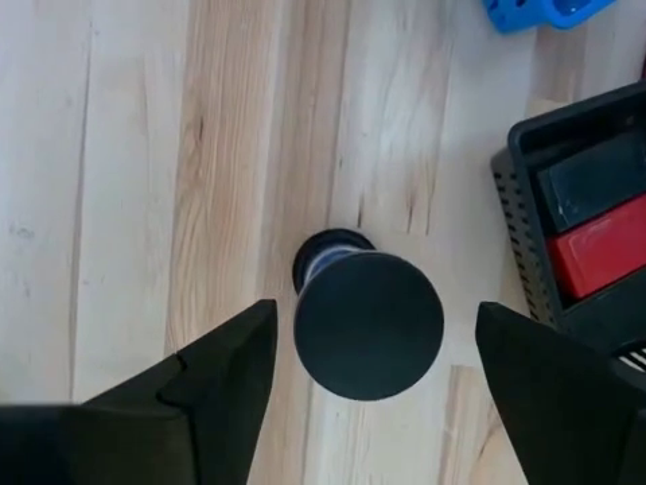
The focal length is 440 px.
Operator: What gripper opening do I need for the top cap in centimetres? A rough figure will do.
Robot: About 5 cm
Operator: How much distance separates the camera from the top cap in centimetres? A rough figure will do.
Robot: About 13 cm
